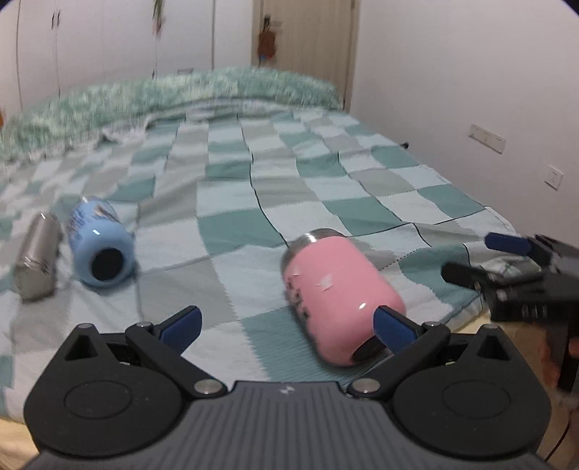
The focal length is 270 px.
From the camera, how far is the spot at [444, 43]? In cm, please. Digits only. 114.4
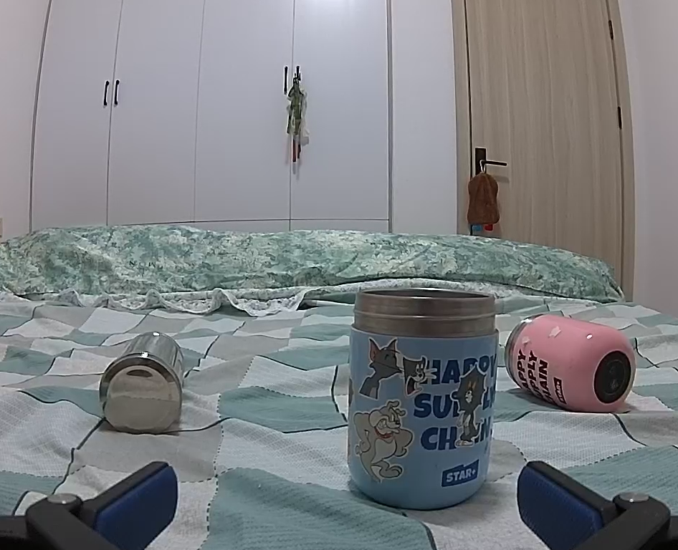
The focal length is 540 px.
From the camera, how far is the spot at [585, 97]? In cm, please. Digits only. 236.0
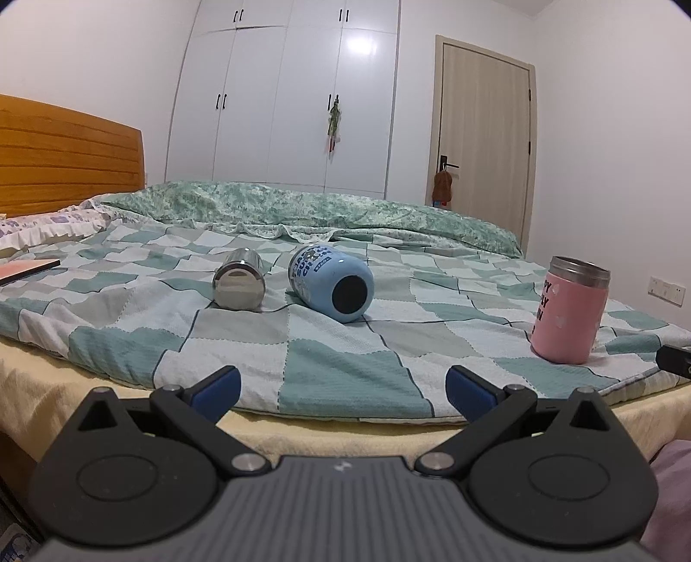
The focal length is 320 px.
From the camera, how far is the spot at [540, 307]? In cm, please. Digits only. 32.4
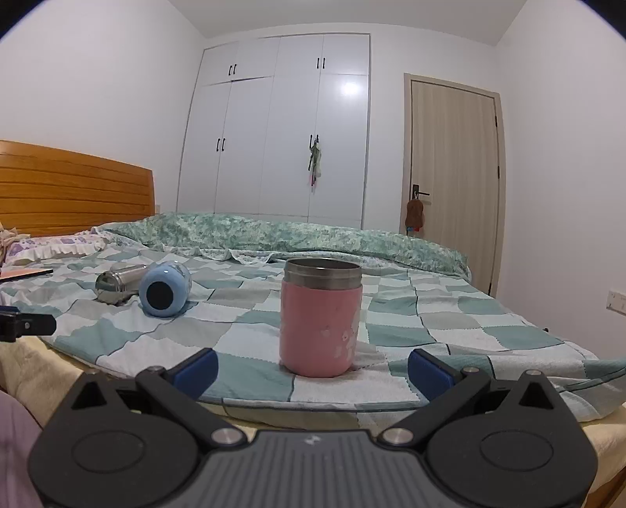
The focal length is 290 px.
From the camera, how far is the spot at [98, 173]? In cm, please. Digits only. 141.3
